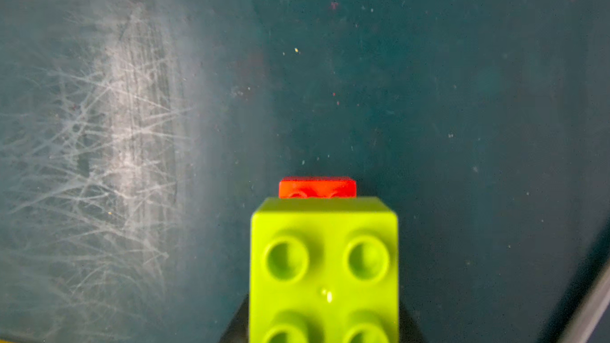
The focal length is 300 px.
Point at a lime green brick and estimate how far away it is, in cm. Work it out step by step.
Position in the image: (323, 285)
Edge pixels: (249, 296), (398, 294)
Size in the image = sqrt((398 - 249)^2 + (296 - 294)^2) = 149 px
True size ≈ 3.2 cm
Distance = focal length * true size / size in the image = 300 * 3.2 / 149 = 6.4 cm
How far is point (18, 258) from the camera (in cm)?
13.4
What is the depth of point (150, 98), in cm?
14.2
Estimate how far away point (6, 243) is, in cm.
13.4
